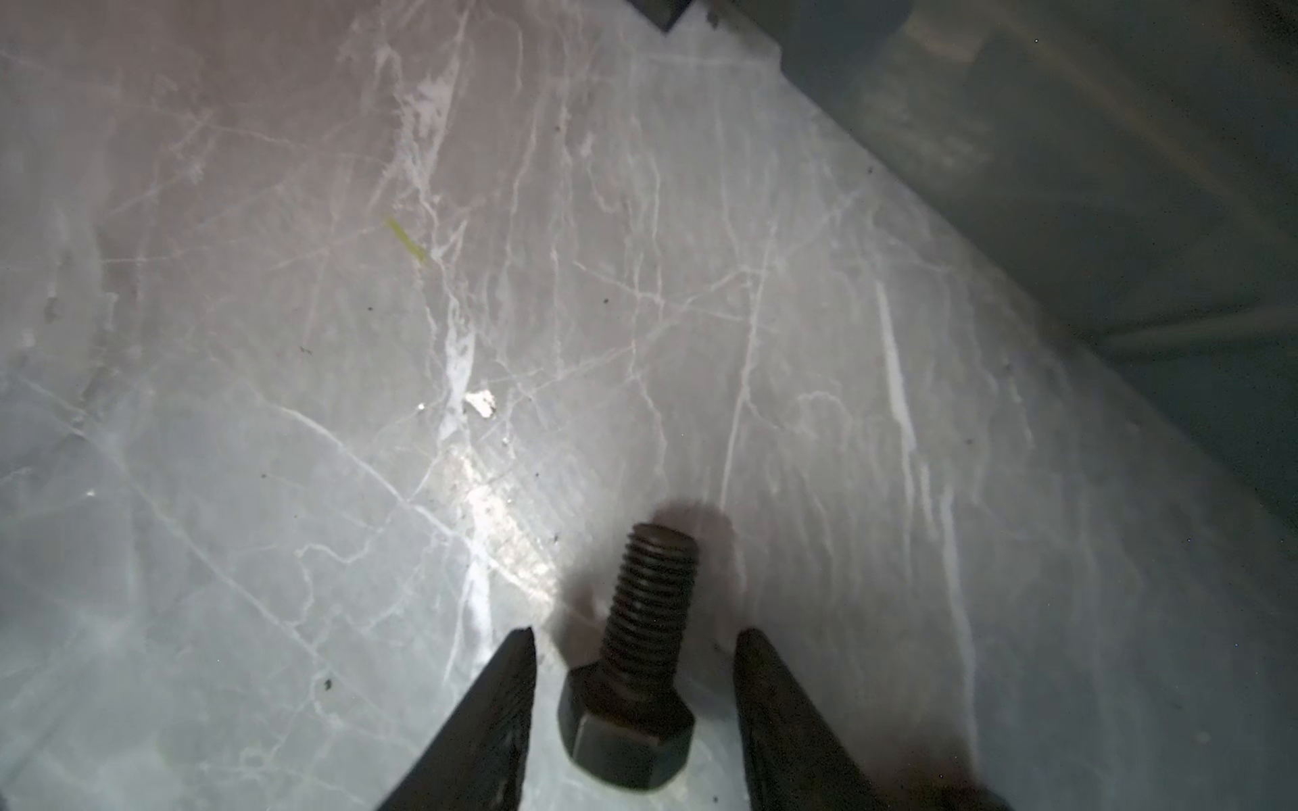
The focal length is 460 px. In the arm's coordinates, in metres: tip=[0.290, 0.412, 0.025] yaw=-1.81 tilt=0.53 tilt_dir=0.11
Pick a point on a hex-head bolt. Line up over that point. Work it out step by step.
Hex-head bolt: pixel (624, 714)
Going straight down, the gripper lands at: (628, 652)
Gap right in the image ≈ 0.001 m
Gap up in the image ≈ -0.005 m
Image right, in the arm's axes = (cos(yaw), sin(yaw)) = (cos(-1.81), sin(-1.81)) = (-0.237, -0.972)
Image up, in the arm's axes = (-sin(yaw), cos(yaw)) = (0.972, -0.237)
Move = gap right · image right + gap up · image up = 0.001 · (-0.237, -0.972) + (-0.005) · (0.972, -0.237) = (-0.005, 0.000) m
New position = tip + move = (0.290, 0.412) + (-0.005, 0.000) = (0.285, 0.412) m
Length of the move = √((-0.005)² + 0.000²) = 0.005 m
Lined up before moving (within 0.02 m)? 0.005 < 0.02, so yes
